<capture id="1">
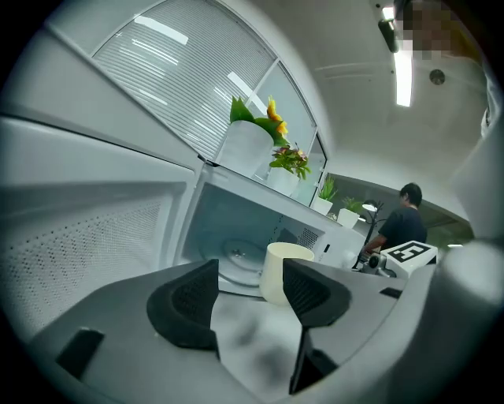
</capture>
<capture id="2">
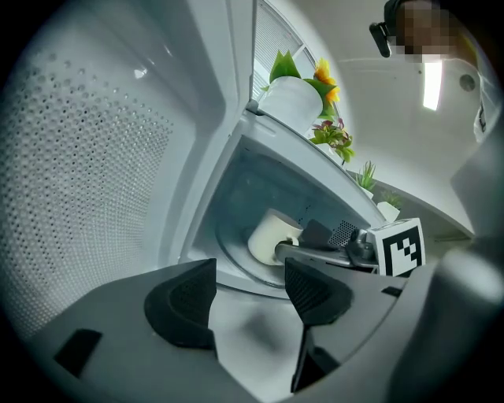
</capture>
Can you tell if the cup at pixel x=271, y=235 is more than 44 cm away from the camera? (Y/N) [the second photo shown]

N.

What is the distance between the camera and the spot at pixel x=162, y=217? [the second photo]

~7.5 cm.

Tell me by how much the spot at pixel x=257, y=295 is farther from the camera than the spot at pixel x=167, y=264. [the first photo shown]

~8.6 cm.

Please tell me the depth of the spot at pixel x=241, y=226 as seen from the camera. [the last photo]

~34.3 cm.

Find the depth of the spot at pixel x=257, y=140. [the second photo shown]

~12.3 cm.

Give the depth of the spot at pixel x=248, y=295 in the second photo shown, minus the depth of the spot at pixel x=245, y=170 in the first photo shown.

-5.9 cm.

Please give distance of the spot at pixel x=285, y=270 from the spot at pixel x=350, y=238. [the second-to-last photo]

~26.0 cm.

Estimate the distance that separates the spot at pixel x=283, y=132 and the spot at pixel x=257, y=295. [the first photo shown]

~37.3 cm.

